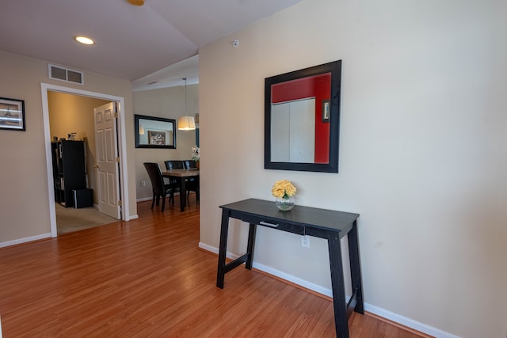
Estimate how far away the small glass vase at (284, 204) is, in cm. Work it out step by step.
Edges: (275, 204), (294, 204)
Real span ≈ 14.8 cm
Span in pixels = 294 − 275 = 19 px
Focal length ≈ 240 px
Distance from the camera = focal length × real span / span in pixels = 240 × 14.8 / 19 = 186.9 cm
